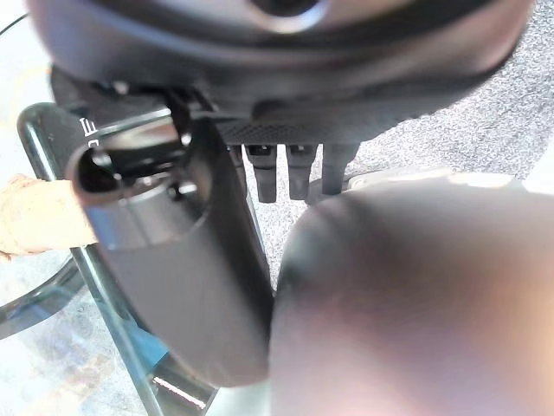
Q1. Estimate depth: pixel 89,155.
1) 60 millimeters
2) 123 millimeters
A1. 1

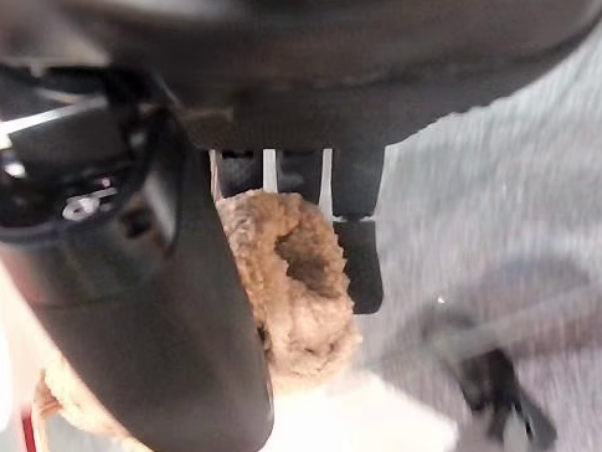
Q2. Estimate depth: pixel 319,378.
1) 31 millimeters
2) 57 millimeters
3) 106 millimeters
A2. 3

